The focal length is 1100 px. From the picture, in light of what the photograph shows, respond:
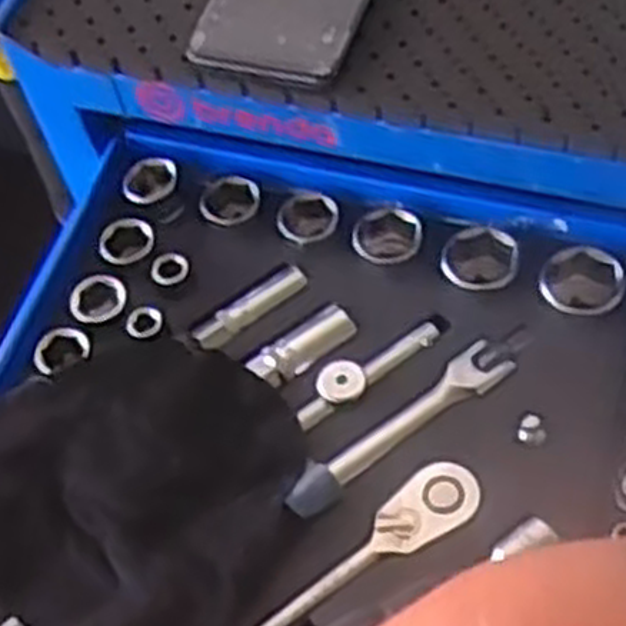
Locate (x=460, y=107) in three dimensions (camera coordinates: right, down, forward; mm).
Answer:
(69, -94, 516)

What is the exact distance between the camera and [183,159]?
60.1cm

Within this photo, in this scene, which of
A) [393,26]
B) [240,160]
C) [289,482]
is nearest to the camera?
[289,482]

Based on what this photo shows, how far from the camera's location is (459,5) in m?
0.55

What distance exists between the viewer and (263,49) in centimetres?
53.3

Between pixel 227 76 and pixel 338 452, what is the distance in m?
0.19

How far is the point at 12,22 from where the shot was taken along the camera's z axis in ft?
1.87

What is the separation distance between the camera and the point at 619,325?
52.9 centimetres

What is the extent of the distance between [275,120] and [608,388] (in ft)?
0.68

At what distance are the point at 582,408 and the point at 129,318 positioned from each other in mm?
227

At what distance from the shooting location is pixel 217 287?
22.44 inches

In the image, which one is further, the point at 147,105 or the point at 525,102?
the point at 147,105

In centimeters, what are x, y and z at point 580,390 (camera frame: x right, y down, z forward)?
(12.9, 3.7, 51.9)

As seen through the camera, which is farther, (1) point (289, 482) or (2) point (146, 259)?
(2) point (146, 259)

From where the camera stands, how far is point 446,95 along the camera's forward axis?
0.52 meters

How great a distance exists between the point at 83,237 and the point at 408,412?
191 millimetres

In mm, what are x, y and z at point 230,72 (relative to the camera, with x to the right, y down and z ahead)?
(-38, -113, 541)

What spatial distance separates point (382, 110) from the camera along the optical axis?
52.2 centimetres

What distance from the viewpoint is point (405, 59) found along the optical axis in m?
0.53

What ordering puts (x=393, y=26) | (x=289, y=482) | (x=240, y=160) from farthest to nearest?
(x=240, y=160) → (x=393, y=26) → (x=289, y=482)

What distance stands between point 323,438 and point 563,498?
0.12 metres

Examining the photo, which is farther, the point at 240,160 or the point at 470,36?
the point at 240,160

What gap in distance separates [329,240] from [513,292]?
10.0cm
